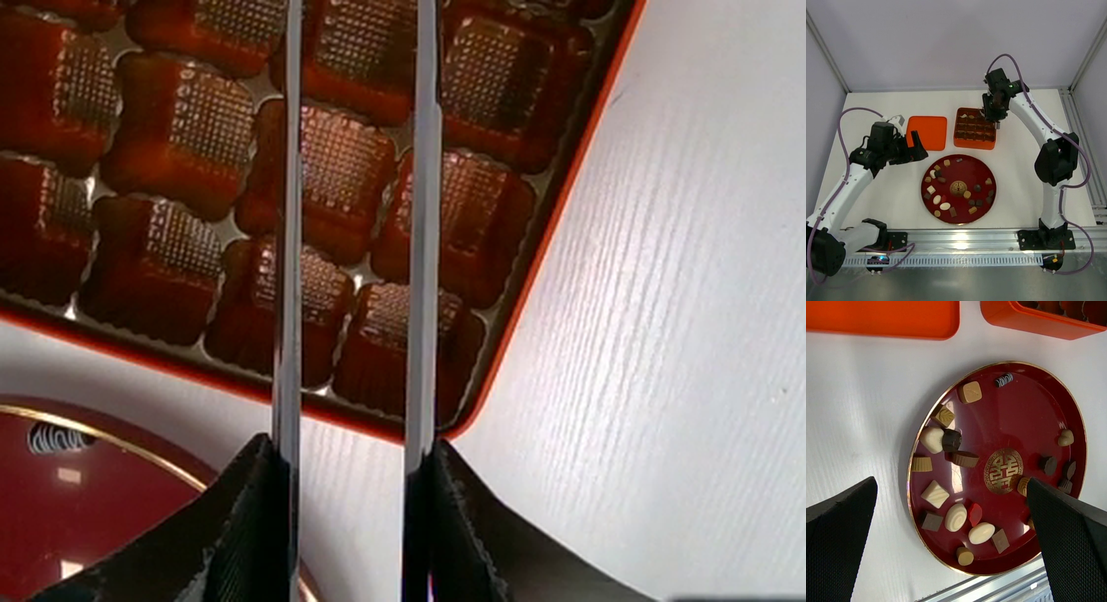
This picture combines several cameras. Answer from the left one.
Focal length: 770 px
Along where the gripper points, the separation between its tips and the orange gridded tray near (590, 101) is 0.103 metres.
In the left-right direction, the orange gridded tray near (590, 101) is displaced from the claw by 0.062 metres to the right.
